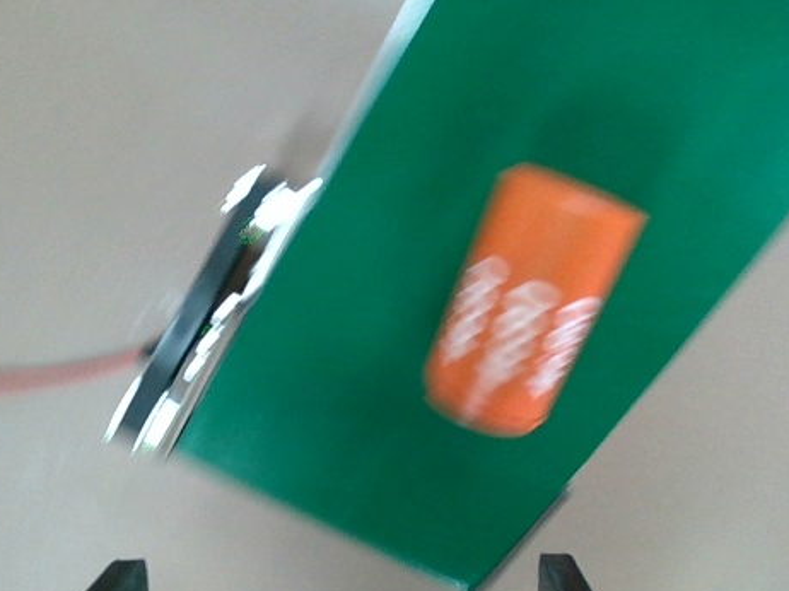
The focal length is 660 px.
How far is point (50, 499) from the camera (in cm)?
37.7
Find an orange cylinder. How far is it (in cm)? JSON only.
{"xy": [557, 238], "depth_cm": 19.2}
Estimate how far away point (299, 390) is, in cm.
26.4
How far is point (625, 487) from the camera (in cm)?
35.7
